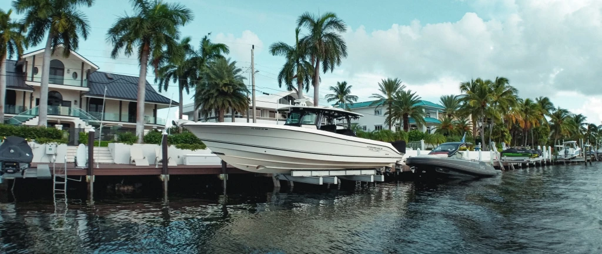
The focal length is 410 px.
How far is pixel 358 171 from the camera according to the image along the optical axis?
18047 mm

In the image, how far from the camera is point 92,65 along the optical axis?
3656 centimetres

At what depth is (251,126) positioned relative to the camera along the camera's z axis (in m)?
14.1

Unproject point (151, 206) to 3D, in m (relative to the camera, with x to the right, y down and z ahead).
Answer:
(-4.83, 2.57, 13.36)

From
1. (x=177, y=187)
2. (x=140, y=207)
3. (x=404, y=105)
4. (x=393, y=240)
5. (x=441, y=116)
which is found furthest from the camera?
(x=441, y=116)

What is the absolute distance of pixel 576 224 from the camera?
10.9 metres

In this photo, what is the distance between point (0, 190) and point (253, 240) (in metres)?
12.0

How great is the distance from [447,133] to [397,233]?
138 ft

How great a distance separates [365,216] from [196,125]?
666 centimetres

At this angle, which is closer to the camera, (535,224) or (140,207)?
(535,224)

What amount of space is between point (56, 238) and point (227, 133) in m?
6.58

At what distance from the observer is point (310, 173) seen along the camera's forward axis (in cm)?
1628

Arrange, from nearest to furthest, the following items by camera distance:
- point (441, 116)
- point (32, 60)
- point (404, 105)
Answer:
point (32, 60) → point (404, 105) → point (441, 116)

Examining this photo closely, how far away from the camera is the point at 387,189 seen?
64.0 feet

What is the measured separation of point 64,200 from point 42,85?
571 inches

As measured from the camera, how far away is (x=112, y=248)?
8406 millimetres

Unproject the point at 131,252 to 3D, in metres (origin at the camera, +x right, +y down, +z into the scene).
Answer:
(-3.35, 2.49, 8.17)

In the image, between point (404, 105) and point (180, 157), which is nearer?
point (180, 157)

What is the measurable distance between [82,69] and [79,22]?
11948 millimetres

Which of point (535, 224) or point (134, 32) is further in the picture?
point (134, 32)

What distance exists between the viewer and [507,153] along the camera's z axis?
3991 cm

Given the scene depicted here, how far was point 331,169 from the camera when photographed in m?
17.1

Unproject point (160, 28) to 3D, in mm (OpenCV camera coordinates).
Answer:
(-8419, -5888, 24625)
